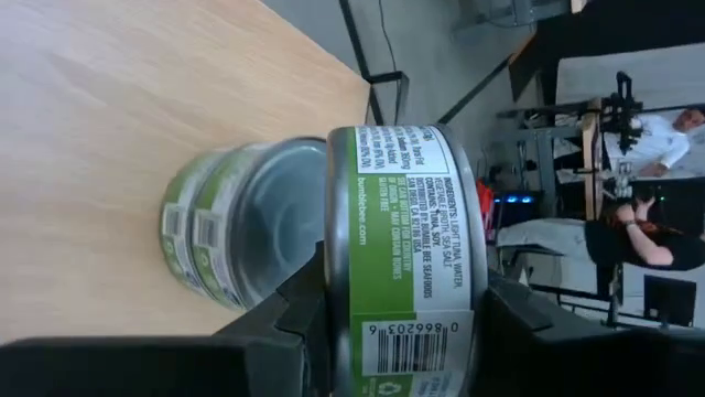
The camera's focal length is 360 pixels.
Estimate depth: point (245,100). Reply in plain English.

The camera is 0.203 metres from point (245,100).

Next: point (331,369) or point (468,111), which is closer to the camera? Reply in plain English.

That would be point (331,369).

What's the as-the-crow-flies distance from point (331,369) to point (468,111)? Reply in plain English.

My estimate is 2.891 metres.

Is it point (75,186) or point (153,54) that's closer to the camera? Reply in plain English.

Pretty sure it's point (75,186).

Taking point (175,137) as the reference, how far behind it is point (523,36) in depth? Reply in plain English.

Close to 3.598 metres.

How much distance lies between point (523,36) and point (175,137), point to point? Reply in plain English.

Looks like 4.389 metres.

